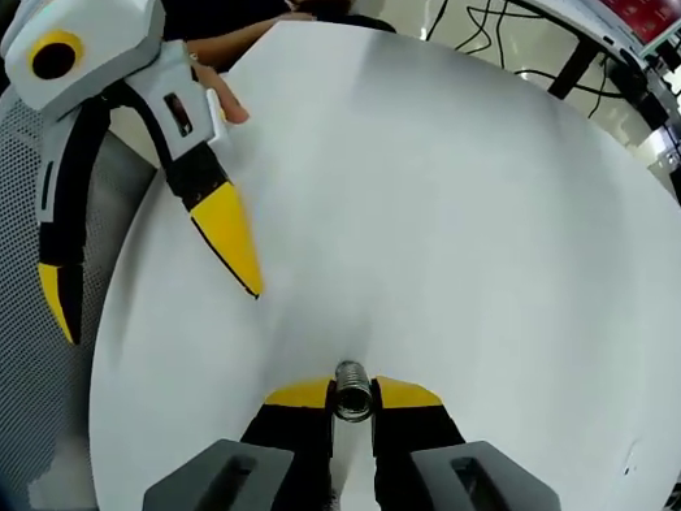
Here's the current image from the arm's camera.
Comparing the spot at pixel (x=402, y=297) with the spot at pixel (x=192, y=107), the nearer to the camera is the spot at pixel (x=192, y=107).
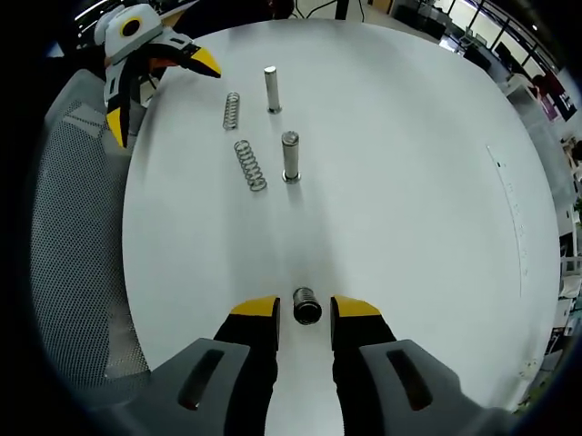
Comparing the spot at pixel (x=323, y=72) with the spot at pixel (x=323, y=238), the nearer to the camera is the spot at pixel (x=323, y=238).
